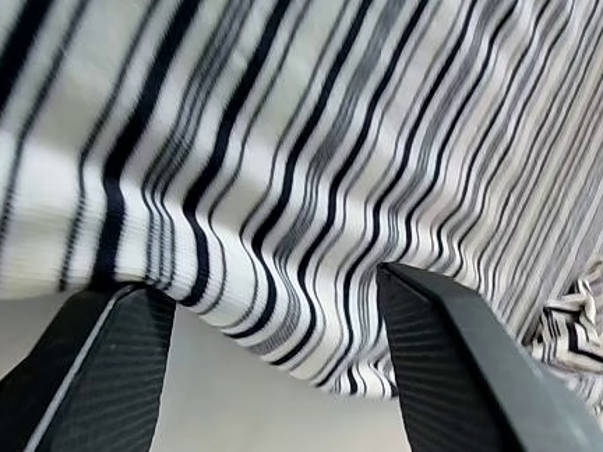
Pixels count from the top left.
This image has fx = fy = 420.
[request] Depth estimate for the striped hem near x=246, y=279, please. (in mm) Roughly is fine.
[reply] approximately 103 mm
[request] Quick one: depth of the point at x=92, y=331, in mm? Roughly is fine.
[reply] approximately 63 mm
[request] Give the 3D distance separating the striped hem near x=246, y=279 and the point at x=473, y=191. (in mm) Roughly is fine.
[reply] approximately 111 mm
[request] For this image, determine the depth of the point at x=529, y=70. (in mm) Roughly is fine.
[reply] approximately 174 mm
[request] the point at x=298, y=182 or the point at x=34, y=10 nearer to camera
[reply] the point at x=34, y=10
